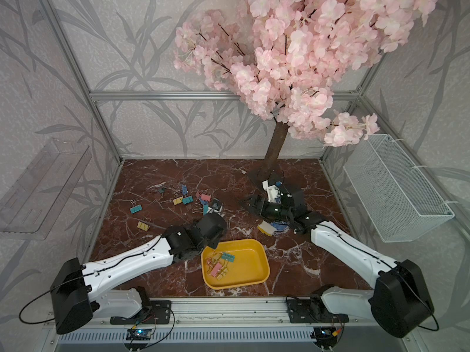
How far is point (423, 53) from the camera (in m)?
0.70
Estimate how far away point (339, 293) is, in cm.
60.2
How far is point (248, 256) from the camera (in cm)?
87.9
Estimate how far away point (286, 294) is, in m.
0.79
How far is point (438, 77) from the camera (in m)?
0.65
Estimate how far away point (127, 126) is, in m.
1.11
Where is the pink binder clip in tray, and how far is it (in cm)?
(215, 271), 80.1 cm
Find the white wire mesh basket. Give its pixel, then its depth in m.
(409, 209), 0.602 m
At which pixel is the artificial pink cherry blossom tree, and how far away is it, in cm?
(278, 61), 48.1 cm
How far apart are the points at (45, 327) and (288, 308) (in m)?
0.83
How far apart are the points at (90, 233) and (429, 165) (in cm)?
131.7
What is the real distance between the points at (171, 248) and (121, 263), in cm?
11.0
